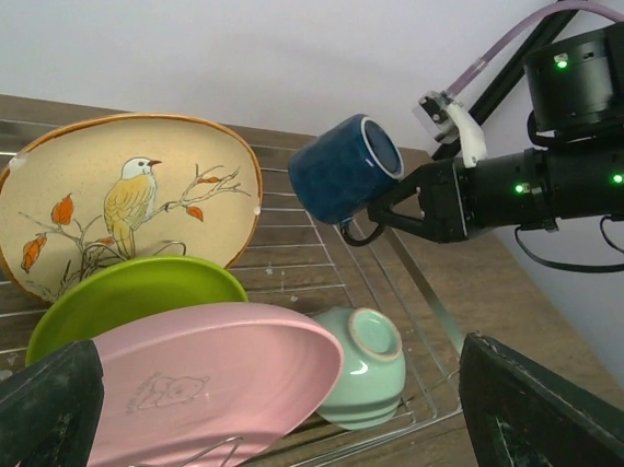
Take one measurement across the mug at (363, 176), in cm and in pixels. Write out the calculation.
True size ≈ 10.4 cm
Opposite edges: (308, 213), (399, 153)
Apparent size = √((399 - 308)² + (213 - 153)²) = 109 px
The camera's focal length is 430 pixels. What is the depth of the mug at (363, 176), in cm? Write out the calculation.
Depth = focal length × true size / apparent size = 430 × 10.4 / 109 = 41.0 cm
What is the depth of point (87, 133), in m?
0.264
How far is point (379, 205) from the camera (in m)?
0.397
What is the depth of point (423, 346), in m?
0.515
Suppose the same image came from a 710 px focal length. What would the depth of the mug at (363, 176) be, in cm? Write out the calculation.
Depth = focal length × true size / apparent size = 710 × 10.4 / 109 = 67.7 cm
